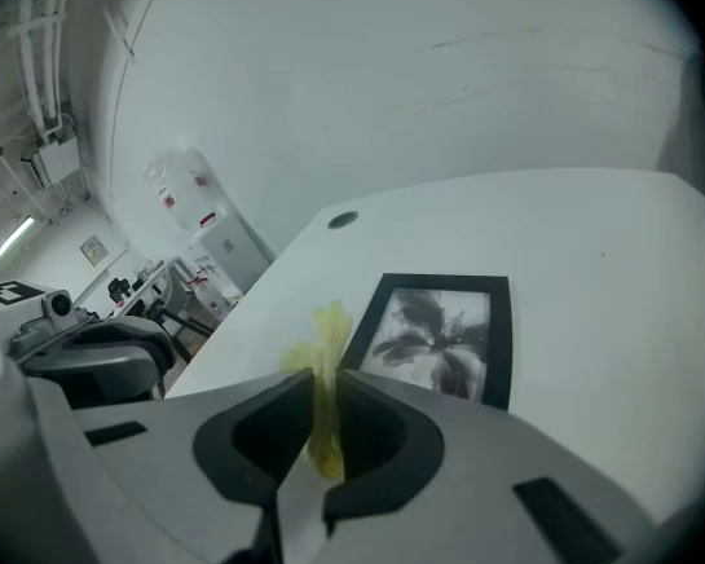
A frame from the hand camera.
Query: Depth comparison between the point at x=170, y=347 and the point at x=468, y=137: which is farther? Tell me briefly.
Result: Farther: the point at x=468, y=137
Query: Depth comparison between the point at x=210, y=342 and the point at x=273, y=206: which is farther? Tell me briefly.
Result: Farther: the point at x=273, y=206
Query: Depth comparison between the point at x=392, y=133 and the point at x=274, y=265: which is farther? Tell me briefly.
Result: Farther: the point at x=392, y=133
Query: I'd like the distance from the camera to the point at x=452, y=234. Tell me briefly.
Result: The camera is 23.0 centimeters from the point at x=452, y=234.
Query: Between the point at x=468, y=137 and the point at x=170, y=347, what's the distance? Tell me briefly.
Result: About 72.0 centimeters, straight-line.
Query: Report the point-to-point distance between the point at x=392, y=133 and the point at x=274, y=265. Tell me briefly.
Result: Around 51.8 centimeters, point to point.
